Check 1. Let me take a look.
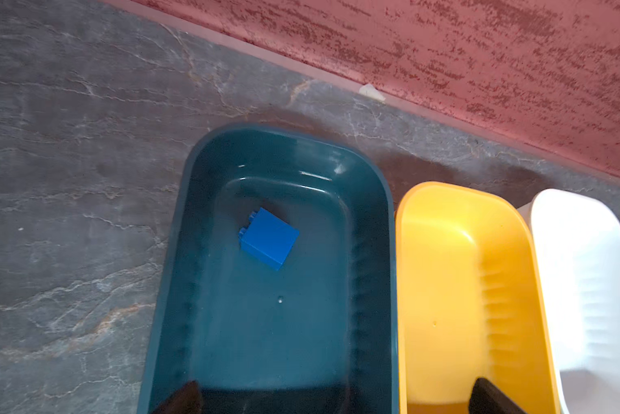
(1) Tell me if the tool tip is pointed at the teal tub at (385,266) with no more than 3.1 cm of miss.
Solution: no
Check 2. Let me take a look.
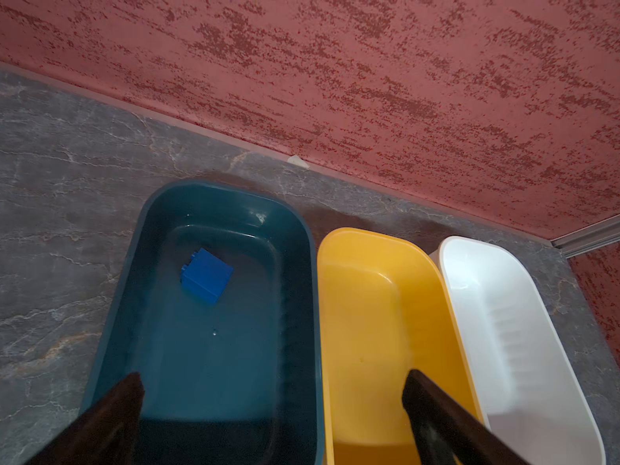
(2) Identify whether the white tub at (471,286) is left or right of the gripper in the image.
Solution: Going by the photo, right.
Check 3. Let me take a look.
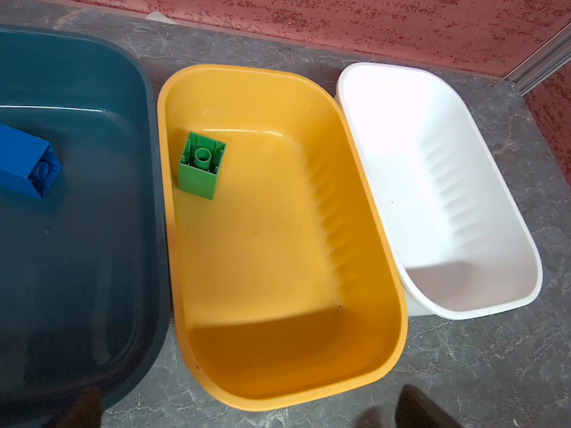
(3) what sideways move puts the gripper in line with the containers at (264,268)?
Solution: 1.7 cm to the right to line up with the containers at (264,268).
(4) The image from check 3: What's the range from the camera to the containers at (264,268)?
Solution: Its depth is about 26.7 cm.
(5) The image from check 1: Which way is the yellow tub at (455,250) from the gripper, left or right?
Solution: Right, I think.
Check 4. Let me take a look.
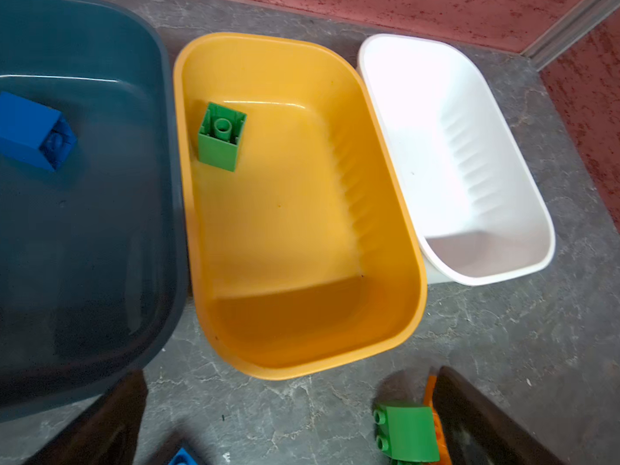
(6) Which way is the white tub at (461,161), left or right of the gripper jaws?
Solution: Right.
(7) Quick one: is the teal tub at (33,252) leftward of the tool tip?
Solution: yes
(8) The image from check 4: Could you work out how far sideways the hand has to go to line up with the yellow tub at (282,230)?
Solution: Close to 0.4 cm to the left.
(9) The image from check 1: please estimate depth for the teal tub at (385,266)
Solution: Roughly 23.0 cm.
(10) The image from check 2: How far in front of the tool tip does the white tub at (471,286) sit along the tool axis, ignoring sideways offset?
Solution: Estimated 26.8 cm.
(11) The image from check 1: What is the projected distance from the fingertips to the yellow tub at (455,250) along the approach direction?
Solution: The yellow tub at (455,250): 22.4 cm.
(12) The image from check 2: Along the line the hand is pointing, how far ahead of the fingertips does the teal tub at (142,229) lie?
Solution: Roughly 14.2 cm.
